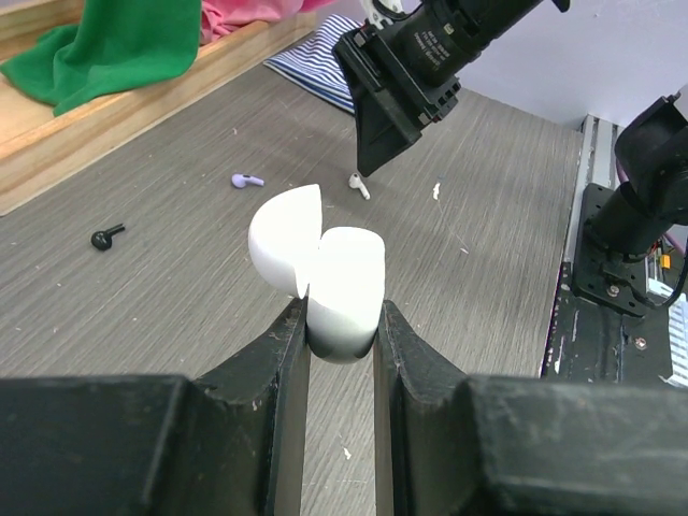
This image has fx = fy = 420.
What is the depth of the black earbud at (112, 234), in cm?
35.8
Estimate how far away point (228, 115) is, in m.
0.52
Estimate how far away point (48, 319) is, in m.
0.31
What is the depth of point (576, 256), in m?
0.44
